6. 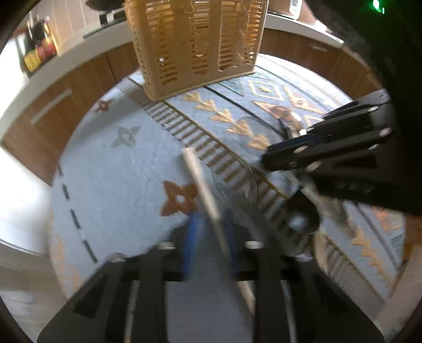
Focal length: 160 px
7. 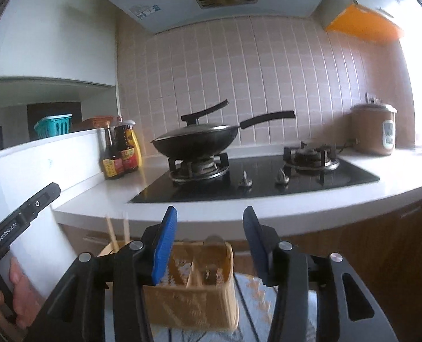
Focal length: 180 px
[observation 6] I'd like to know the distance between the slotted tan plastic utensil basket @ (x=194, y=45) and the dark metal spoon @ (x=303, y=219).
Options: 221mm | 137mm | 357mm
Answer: 221mm
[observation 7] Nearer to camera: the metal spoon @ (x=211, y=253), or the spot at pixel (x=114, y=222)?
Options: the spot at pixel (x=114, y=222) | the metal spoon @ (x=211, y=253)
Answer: the metal spoon @ (x=211, y=253)
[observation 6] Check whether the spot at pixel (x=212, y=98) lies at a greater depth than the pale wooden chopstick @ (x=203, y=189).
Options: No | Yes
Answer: Yes
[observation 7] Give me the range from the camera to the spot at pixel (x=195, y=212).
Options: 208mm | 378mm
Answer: 378mm
